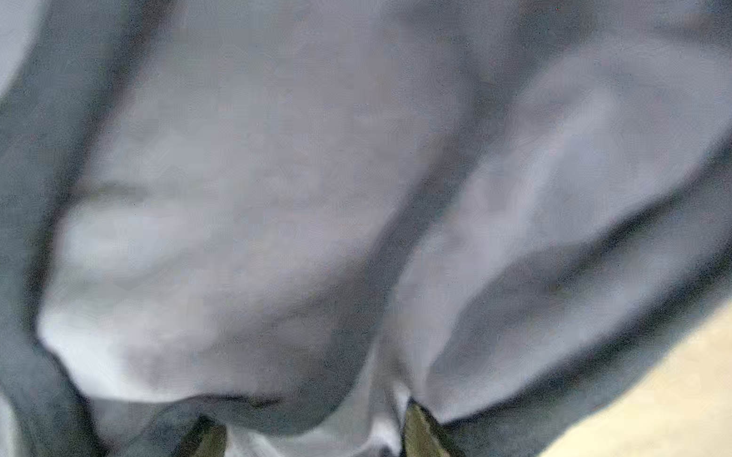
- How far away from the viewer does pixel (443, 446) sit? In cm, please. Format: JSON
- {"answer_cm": 7.6}
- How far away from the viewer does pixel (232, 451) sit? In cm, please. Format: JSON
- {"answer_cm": 9.4}
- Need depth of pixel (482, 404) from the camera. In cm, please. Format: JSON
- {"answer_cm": 11.1}
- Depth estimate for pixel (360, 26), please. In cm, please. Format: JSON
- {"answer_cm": 9.3}
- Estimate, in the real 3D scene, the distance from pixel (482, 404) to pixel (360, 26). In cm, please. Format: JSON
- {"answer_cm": 11.9}
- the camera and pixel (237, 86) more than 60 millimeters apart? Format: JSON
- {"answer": true}
